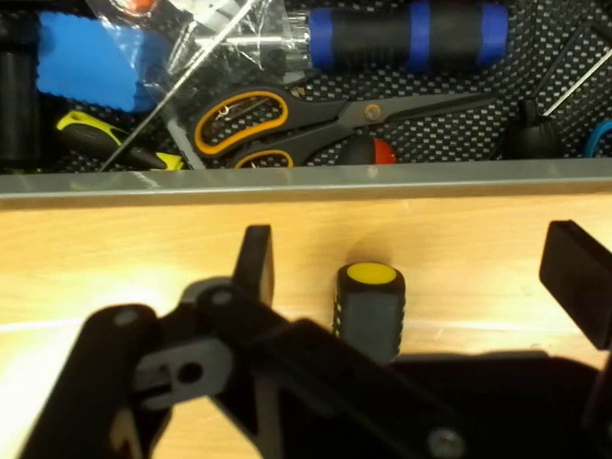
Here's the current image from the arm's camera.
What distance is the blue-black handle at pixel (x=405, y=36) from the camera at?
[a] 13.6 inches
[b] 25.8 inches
[a] 13.6 inches
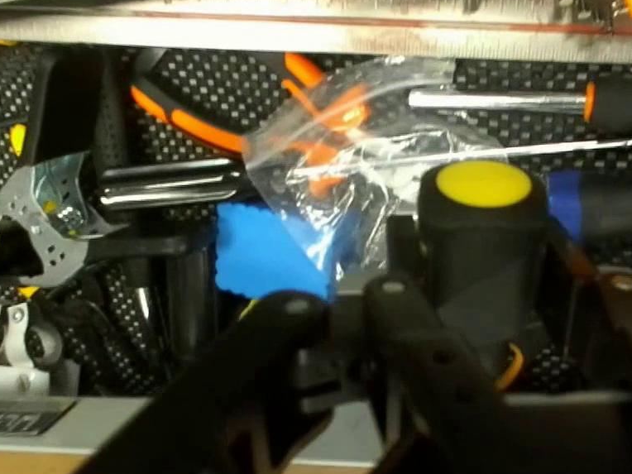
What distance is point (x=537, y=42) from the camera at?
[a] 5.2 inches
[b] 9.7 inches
[b] 9.7 inches
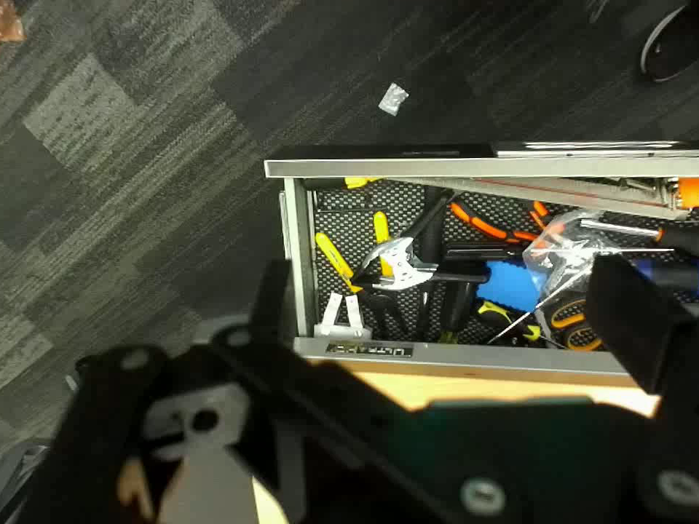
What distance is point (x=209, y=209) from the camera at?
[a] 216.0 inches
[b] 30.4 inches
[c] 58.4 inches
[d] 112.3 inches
[c] 58.4 inches
